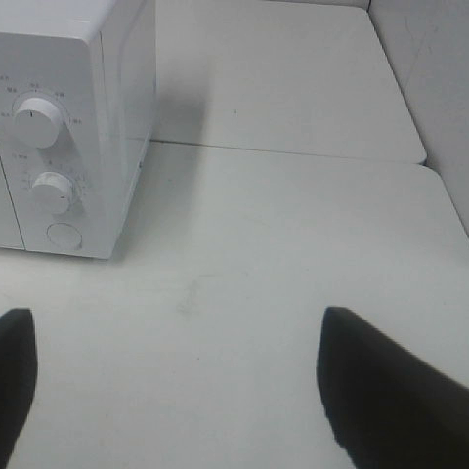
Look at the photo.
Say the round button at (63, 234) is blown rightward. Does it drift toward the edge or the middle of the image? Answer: the middle
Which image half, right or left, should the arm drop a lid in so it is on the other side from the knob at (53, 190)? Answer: right
